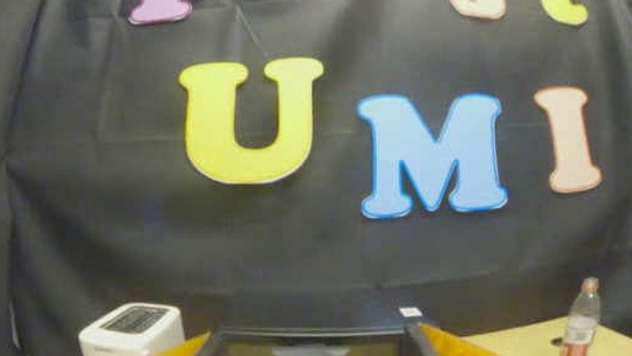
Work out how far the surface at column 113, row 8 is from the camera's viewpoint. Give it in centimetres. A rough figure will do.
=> 95 centimetres
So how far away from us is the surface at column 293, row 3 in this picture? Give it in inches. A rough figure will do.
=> 38 inches
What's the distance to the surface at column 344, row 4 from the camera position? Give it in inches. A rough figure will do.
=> 38 inches
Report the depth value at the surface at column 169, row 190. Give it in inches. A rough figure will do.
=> 35 inches
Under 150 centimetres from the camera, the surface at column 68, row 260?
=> Yes
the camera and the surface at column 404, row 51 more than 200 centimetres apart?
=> No
